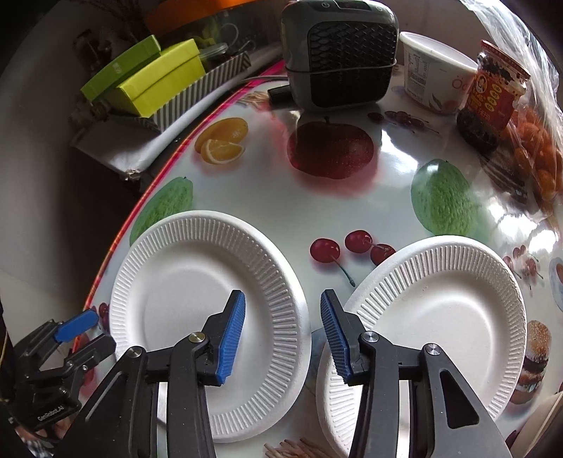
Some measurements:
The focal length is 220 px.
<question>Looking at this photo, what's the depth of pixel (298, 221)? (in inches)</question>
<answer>6.4 inches.</answer>
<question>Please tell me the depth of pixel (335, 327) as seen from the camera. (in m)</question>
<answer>0.081 metres.</answer>
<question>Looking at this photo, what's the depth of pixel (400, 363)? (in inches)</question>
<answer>2.3 inches.</answer>
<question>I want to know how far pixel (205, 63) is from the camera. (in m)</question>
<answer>0.282 metres.</answer>
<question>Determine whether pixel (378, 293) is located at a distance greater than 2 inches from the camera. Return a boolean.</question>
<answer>True</answer>
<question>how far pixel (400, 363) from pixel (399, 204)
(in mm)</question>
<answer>128 millimetres.</answer>
